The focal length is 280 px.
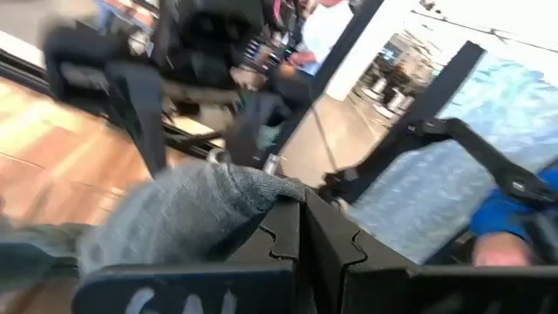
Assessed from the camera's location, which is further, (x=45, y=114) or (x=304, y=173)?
(x=304, y=173)

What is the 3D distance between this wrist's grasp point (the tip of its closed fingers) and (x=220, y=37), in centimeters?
16.1

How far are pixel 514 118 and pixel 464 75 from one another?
18.33 inches

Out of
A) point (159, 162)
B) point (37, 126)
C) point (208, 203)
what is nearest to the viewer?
point (208, 203)

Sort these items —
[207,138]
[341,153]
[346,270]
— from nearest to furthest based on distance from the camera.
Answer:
[346,270]
[207,138]
[341,153]

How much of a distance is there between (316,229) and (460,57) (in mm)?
2532

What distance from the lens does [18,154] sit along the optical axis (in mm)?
508

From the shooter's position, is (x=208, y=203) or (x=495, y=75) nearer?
(x=208, y=203)

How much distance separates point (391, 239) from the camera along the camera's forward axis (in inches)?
92.83

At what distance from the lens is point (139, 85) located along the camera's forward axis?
0.181m

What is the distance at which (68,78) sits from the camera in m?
0.182

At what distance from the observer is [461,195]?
6.780 feet

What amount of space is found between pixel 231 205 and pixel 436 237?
240.5 cm

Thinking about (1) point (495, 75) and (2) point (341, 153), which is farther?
(2) point (341, 153)

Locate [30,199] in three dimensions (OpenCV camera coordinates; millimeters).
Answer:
(-413, 66, 459)

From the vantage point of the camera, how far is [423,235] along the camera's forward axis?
218.9cm

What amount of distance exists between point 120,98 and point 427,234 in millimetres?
2420

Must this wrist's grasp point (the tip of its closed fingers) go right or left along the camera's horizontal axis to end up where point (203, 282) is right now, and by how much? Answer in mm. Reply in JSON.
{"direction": "left", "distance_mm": 20}

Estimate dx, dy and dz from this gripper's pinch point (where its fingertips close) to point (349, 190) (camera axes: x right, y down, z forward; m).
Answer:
(0.208, 0.081, 0.793)

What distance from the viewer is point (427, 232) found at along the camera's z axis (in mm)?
2175

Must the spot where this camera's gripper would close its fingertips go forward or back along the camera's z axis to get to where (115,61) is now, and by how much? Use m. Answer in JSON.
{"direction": "forward", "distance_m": 0.068}

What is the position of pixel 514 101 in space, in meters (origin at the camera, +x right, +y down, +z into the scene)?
(1.589, -0.391, 1.895)

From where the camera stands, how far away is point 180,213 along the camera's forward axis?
0.339 ft

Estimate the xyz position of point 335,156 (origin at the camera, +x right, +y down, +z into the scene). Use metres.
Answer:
(0.669, -0.032, 3.487)

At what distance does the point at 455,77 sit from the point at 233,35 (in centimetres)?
241.4

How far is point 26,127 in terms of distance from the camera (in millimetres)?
559

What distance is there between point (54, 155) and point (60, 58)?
491 mm
